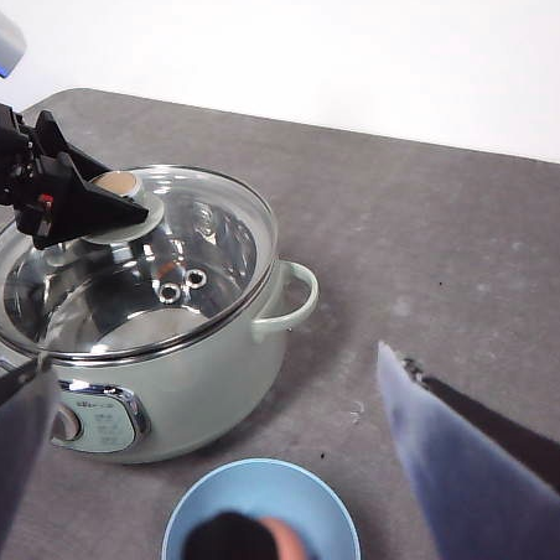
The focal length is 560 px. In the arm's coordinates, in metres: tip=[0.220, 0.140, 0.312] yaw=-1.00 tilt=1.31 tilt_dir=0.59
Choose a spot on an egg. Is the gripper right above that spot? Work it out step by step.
Egg: pixel (280, 540)
Going straight down, the gripper lands: below the picture
Error right in the picture ≈ 0.027 m
Error up in the picture ≈ 0.101 m
Picture right, in the arm's axes = (cos(yaw), sin(yaw)) = (cos(-1.00), sin(-1.00)) = (0.540, -0.841)
Picture up, in the arm's axes = (-sin(yaw), cos(yaw)) = (0.841, 0.540)
Move = error right × picture right + error up × picture up = 0.027 × (0.540, -0.841) + 0.101 × (0.841, 0.540) = (0.100, 0.032) m
Target = tip + move = (0.220, 0.140) + (0.100, 0.032) = (0.320, 0.172) m
Distance to move = √(0.100² + 0.032²) = 0.105 m
Lined up (within 0.02 m)? 0.105 ≥ 0.02, so no
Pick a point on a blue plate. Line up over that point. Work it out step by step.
Blue plate: pixel (316, 492)
Going straight down, the gripper lands: below the picture
Error right in the picture ≈ 0.051 m
Error up in the picture ≈ 0.116 m
Picture right, in the arm's axes = (cos(yaw), sin(yaw)) = (cos(-1.00), sin(-1.00)) = (0.540, -0.841)
Picture up, in the arm's axes = (-sin(yaw), cos(yaw)) = (0.841, 0.540)
Move = error right × picture right + error up × picture up = 0.051 × (0.540, -0.841) + 0.116 × (0.841, 0.540) = (0.125, 0.020) m
Target = tip + move = (0.220, 0.140) + (0.125, 0.020) = (0.345, 0.160) m
Distance to move = √(0.125² + 0.020²) = 0.127 m
Lined up to begin with (within 0.02 m)? 0.127 ≥ 0.02, so no
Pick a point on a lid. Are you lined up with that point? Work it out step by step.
Lid: pixel (198, 243)
Going straight down, the gripper lands: below the picture
Error right in the picture ≈ -0.031 m
Error up in the picture ≈ 0.340 m
Picture right, in the arm's axes = (cos(yaw), sin(yaw)) = (cos(-1.00), sin(-1.00)) = (0.540, -0.841)
Picture up, in the arm's axes = (-sin(yaw), cos(yaw)) = (0.841, 0.540)
Move = error right × picture right + error up × picture up = -0.031 × (0.540, -0.841) + 0.340 × (0.841, 0.540) = (0.269, 0.210) m
Target = tip + move = (0.220, 0.140) + (0.269, 0.210) = (0.489, 0.350) m
Distance to move = √(0.269² + 0.210²) = 0.341 m
Lined up (within 0.02 m)? 0.341 ≥ 0.02, so no
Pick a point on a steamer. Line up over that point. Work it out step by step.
Steamer: pixel (188, 392)
Going straight down, the gripper lands: below the picture
Error right in the picture ≈ -0.032 m
Error up in the picture ≈ 0.164 m
Picture right, in the arm's axes = (cos(yaw), sin(yaw)) = (cos(-1.00), sin(-1.00)) = (0.540, -0.841)
Picture up, in the arm's axes = (-sin(yaw), cos(yaw)) = (0.841, 0.540)
Move = error right × picture right + error up × picture up = -0.032 × (0.540, -0.841) + 0.164 × (0.841, 0.540) = (0.121, 0.115) m
Target = tip + move = (0.220, 0.140) + (0.121, 0.115) = (0.341, 0.255) m
Distance to move = √(0.121² + 0.115²) = 0.167 m
Lined up to begin with (within 0.02 m)? 0.167 ≥ 0.02, so no
